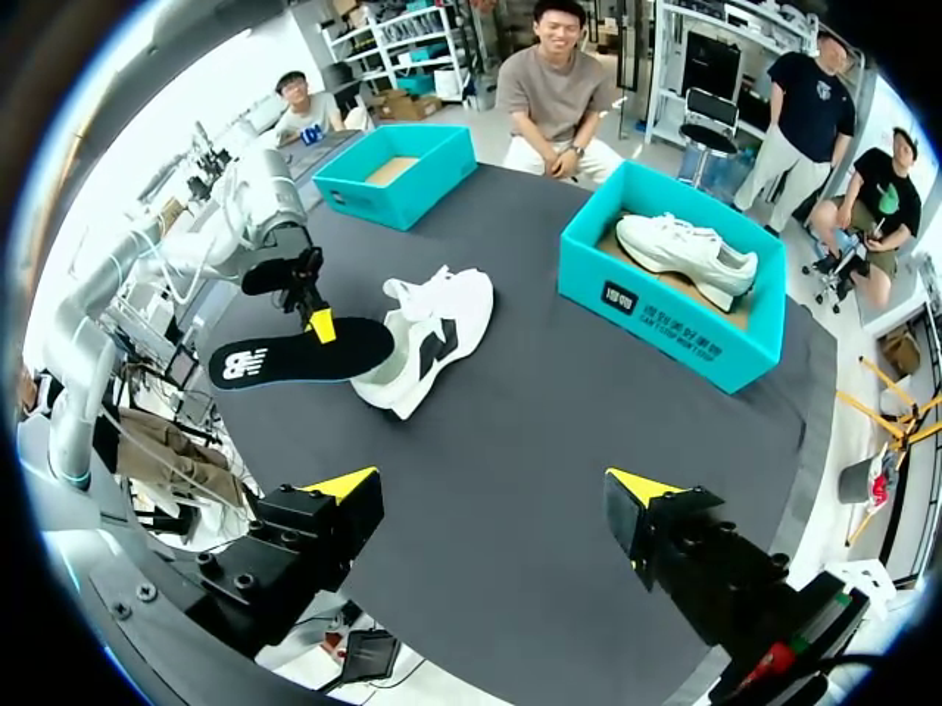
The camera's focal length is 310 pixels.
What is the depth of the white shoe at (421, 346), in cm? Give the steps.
Real span ≈ 24.9 cm
Edges: (397, 415), (448, 269)
Span in the image = √((448 - 397)² + (415 - 269)²) = 155 px
Depth = focal length · real span / span in the image = 310 · 24.9 / 155 = 49.8 cm
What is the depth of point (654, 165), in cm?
182.0
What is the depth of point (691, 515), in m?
0.066
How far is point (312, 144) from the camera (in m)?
1.204
